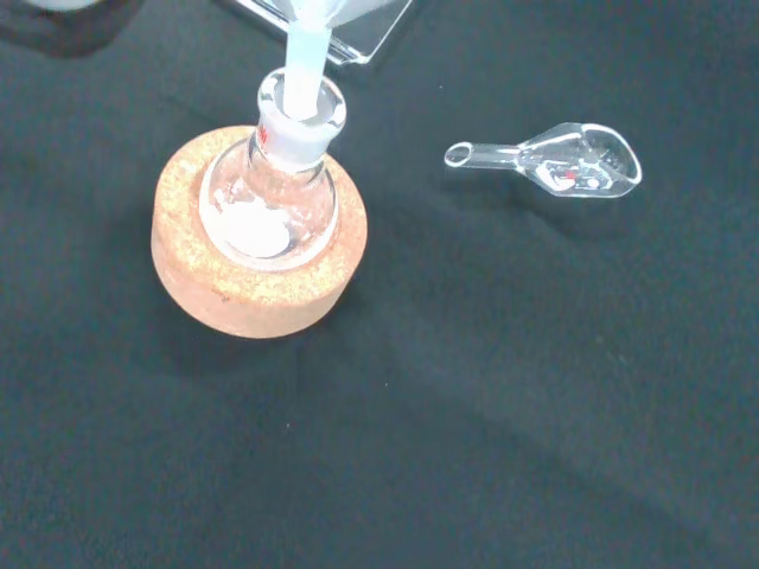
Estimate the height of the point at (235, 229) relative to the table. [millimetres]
approximately 33 mm
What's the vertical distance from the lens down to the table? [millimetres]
approximately 253 mm
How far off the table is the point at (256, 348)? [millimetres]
approximately 0 mm
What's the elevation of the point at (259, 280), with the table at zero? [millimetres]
approximately 29 mm
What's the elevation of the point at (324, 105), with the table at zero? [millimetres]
approximately 96 mm
